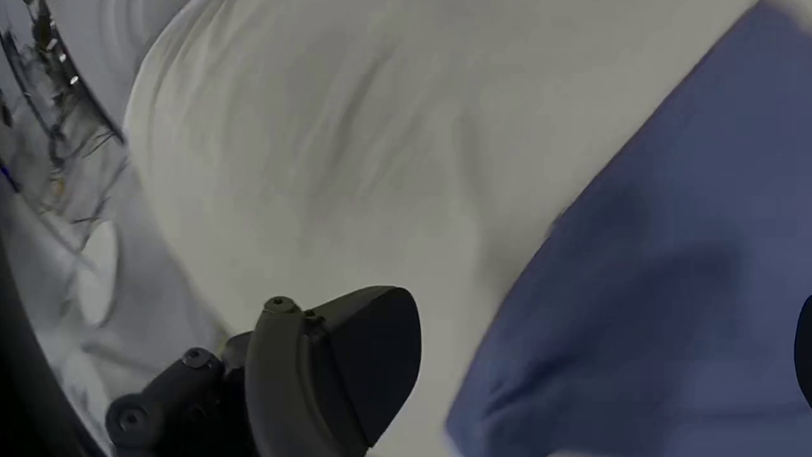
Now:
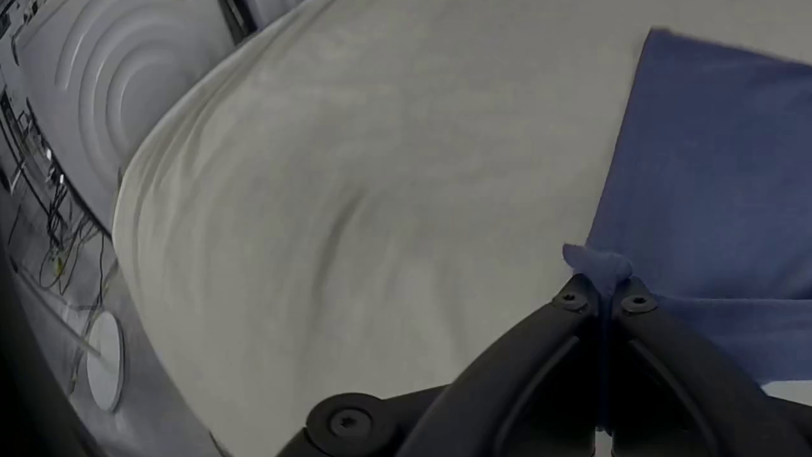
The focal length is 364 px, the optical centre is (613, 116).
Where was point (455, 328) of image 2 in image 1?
[475, 151]
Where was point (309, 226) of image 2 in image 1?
[343, 70]
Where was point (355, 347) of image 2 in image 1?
[377, 168]
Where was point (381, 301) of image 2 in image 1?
[408, 128]
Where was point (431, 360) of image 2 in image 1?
[449, 177]
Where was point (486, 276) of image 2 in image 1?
[508, 111]
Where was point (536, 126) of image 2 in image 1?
[563, 0]
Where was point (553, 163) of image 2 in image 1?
[576, 30]
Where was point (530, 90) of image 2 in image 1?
out of view
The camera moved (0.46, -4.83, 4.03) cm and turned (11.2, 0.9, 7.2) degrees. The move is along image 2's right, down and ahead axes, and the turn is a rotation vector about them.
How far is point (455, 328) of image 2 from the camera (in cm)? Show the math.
Same point in image 1: (475, 151)
Lens distortion: too large to triangulate
Estimated depth ≈ 18.4 cm
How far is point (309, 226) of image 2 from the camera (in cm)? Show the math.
Same point in image 1: (343, 70)
Lens distortion: too large to triangulate
Estimated depth ≈ 21.9 cm
